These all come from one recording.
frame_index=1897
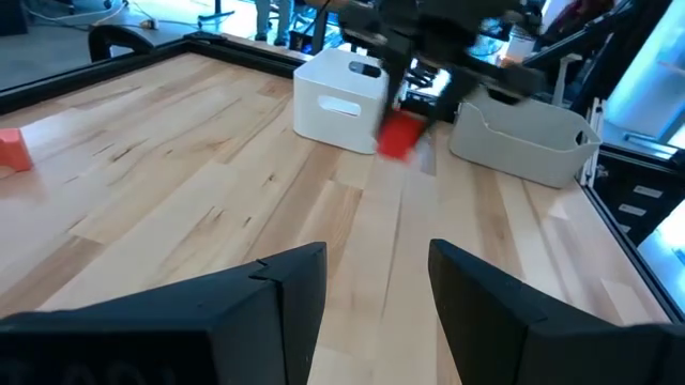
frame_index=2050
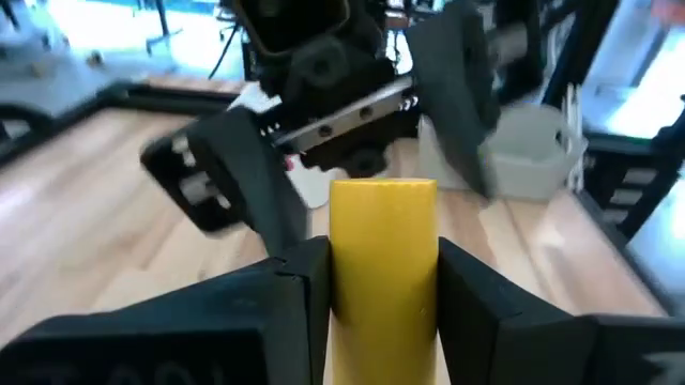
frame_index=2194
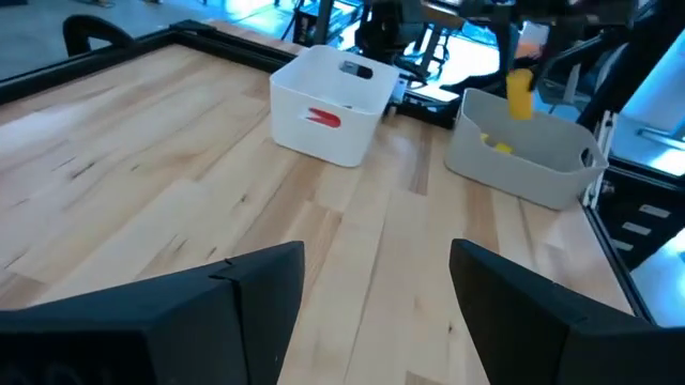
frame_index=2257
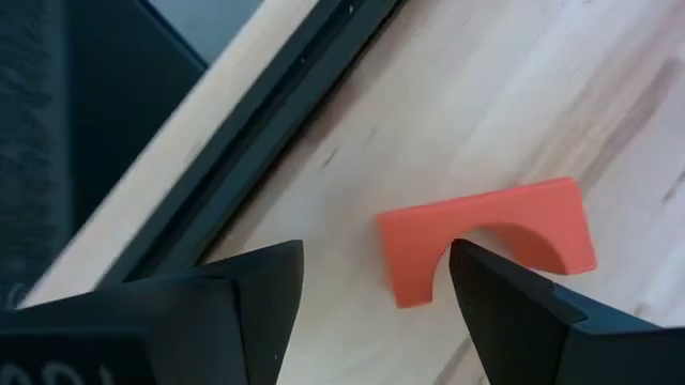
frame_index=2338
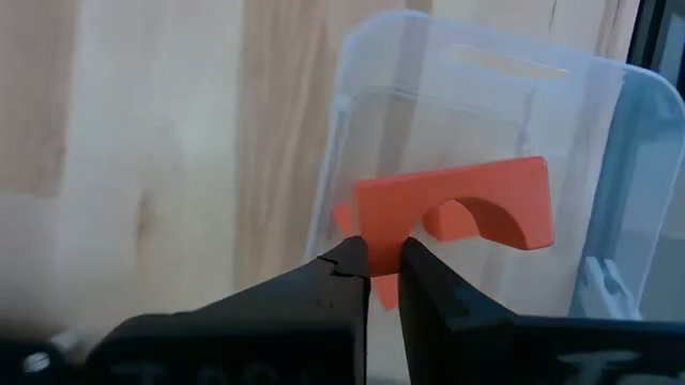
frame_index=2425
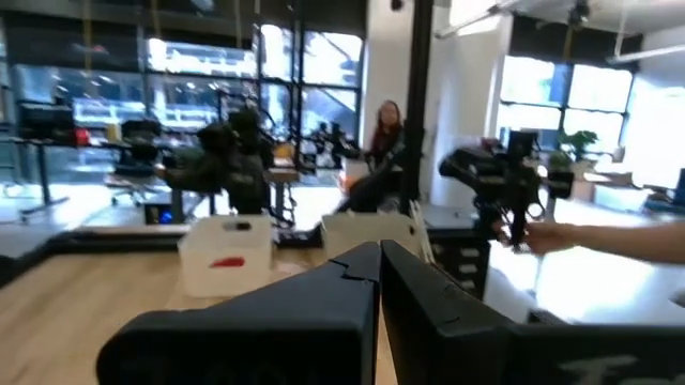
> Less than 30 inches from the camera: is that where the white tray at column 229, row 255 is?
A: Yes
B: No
A
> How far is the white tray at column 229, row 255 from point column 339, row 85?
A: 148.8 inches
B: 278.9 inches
A
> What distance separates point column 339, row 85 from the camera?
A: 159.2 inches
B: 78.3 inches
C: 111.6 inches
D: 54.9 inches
A
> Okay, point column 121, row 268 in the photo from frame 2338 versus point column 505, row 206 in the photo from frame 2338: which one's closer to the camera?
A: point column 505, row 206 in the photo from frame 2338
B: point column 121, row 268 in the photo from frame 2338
A
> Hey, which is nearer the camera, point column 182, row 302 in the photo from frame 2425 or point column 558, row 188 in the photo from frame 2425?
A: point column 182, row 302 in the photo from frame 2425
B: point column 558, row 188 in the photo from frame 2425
A
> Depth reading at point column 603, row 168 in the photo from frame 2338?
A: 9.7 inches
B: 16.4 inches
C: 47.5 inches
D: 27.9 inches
A
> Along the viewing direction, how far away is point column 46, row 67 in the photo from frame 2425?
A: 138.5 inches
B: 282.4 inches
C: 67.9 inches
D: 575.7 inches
A
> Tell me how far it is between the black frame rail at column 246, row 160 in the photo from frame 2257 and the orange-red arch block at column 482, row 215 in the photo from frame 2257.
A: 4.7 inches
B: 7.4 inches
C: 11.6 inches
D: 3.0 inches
D
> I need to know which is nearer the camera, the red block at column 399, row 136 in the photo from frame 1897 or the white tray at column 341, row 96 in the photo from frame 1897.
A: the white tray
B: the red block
B
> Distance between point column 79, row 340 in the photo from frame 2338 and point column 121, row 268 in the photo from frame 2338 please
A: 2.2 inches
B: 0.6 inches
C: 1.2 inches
A
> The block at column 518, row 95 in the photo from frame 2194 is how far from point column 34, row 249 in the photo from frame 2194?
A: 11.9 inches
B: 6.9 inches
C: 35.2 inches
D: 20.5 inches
D
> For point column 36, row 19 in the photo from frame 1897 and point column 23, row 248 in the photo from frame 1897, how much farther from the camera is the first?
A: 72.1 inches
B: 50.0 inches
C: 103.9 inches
C
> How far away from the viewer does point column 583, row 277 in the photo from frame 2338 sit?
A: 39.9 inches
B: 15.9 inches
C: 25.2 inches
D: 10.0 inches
D
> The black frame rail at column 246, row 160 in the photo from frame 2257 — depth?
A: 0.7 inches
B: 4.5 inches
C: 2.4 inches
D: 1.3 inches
B
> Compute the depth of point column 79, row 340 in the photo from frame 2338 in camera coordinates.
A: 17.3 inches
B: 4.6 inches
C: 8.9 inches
C
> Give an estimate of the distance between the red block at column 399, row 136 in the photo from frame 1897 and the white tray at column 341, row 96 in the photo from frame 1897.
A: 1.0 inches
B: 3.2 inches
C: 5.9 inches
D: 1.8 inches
C
